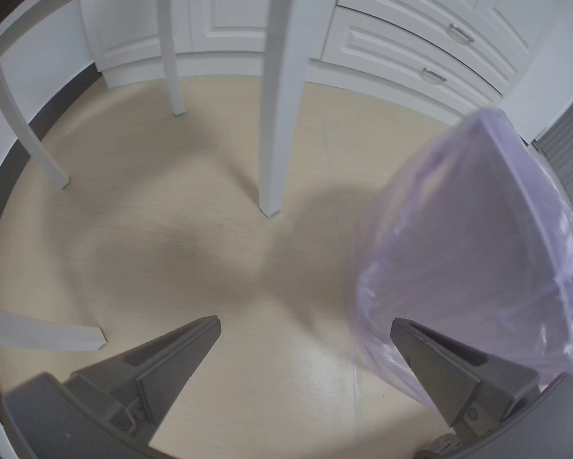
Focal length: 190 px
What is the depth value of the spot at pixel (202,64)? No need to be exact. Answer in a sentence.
Looking through the camera, the spot at pixel (202,64) is about 470mm away.
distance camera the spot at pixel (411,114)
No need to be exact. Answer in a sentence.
Looking through the camera, the spot at pixel (411,114) is about 564mm away.
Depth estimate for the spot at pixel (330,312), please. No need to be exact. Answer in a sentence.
Seen from the camera, the spot at pixel (330,312) lies at a depth of 245mm.
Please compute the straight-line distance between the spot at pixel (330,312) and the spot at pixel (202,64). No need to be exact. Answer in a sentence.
The distance from the spot at pixel (330,312) to the spot at pixel (202,64) is 768mm.
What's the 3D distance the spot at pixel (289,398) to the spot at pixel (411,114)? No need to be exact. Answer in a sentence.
As the crow flies, the spot at pixel (289,398) to the spot at pixel (411,114) is 895mm.
